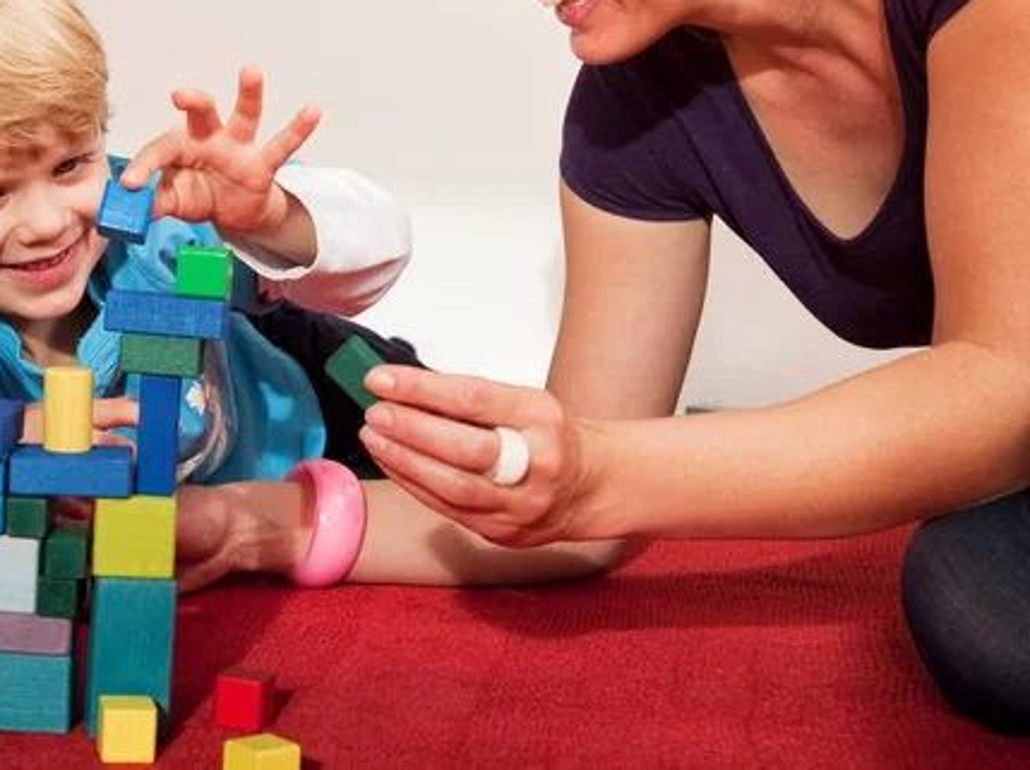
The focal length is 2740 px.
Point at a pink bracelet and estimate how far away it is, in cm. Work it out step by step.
Position in the image: (330, 524)
Endpoints: (327, 584), (332, 461)
Size in pixels = √((332 − 327)² + (584 − 461)²) = 123 px
Actual size ≈ 7.1 cm
Distance = focal length × actual size / size in pixels = 2740 × 7.1 / 123 = 158.2 cm
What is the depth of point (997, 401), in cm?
130.1
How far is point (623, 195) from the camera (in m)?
1.621
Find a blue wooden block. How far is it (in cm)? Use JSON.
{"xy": [1, 687], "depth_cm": 132.4}
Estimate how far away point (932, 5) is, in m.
1.391
